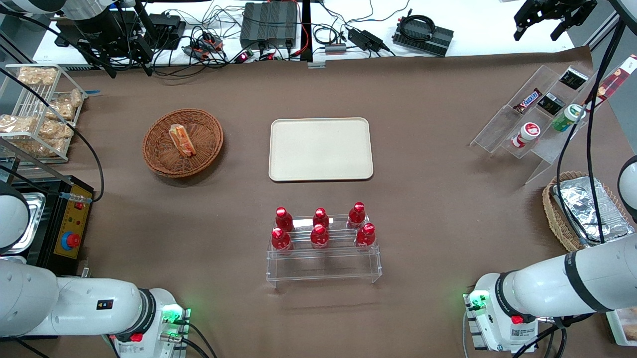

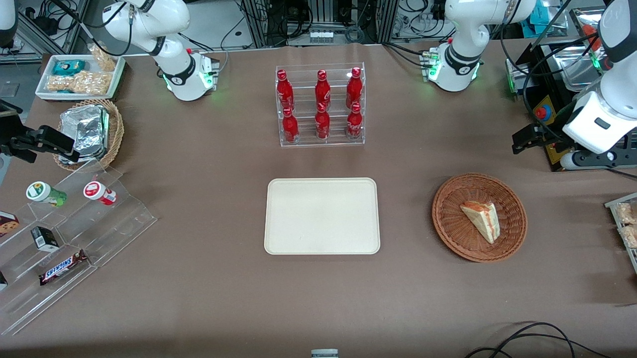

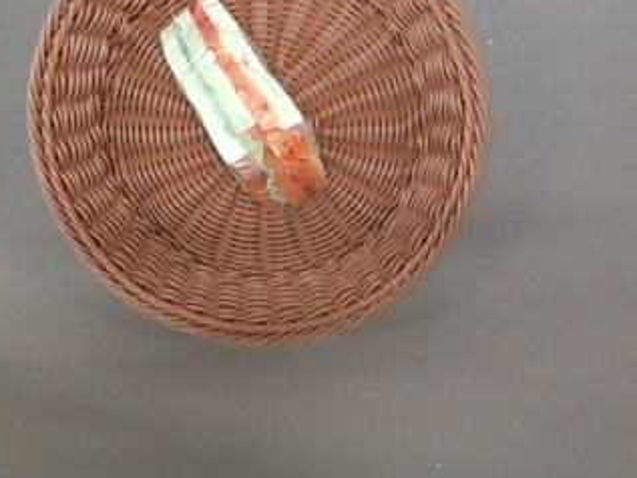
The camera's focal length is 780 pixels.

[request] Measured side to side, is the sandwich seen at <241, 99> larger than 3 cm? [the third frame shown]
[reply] yes
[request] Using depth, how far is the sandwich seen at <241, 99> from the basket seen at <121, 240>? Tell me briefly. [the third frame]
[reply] Straight line: 15.7 cm.
